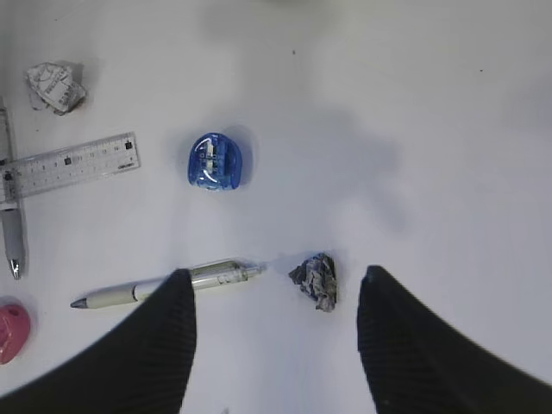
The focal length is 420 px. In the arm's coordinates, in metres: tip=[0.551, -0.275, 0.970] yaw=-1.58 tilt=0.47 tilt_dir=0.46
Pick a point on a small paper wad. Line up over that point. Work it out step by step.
Small paper wad: at (50, 81)
Where the gripper would land: (324, 223)
Offset right in the image ≈ -0.205 m
Offset up in the image ≈ 0.105 m
Image right, in the arm's axes = (cos(yaw), sin(yaw)) = (cos(-1.58), sin(-1.58)) = (-0.009, -1.000)
Image up, in the arm's axes = (-sin(yaw), cos(yaw)) = (1.000, -0.009)
Move = offset right · image right + offset up · image up = -0.205 · (-0.009, -1.000) + 0.105 · (1.000, -0.009) = (0.107, 0.204) m
New position = tip + move = (0.551, -0.275) + (0.107, 0.204) = (0.658, -0.071) m
Length of the move = √(0.107² + 0.204²) = 0.230 m
Already lined up (within 0.02 m)? 0.230 ≥ 0.02, so no
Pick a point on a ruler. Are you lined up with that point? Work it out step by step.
Ruler: at (100, 159)
Where the gripper would land: (324, 223)
Offset right in the image ≈ -0.176 m
Offset up in the image ≈ 0.047 m
Image right, in the arm's axes = (cos(yaw), sin(yaw)) = (cos(-1.58), sin(-1.58)) = (-0.009, -1.000)
Image up, in the arm's axes = (-sin(yaw), cos(yaw)) = (1.000, -0.009)
Move = offset right · image right + offset up · image up = -0.176 · (-0.009, -1.000) + 0.047 · (1.000, -0.009) = (0.049, 0.176) m
New position = tip + move = (0.551, -0.275) + (0.049, 0.176) = (0.600, -0.099) m
Length of the move = √(0.049² + 0.176²) = 0.183 m
Lined up (within 0.02 m)? 0.183 ≥ 0.02, so no
